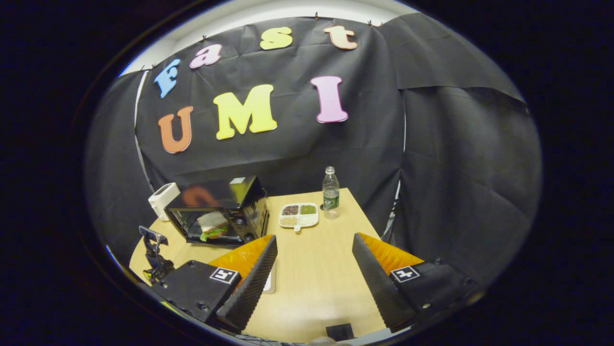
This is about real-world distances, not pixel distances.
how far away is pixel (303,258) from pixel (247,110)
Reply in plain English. The distance separating pixel (247,110) and pixel (303,258) is roughly 79 centimetres.
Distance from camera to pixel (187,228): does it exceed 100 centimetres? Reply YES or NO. NO
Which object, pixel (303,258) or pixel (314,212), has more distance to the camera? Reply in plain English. Given pixel (303,258) and pixel (314,212), the farther one from the lens is pixel (314,212).
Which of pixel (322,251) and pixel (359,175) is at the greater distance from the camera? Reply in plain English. Of pixel (322,251) and pixel (359,175), the more distant from the viewpoint is pixel (359,175).
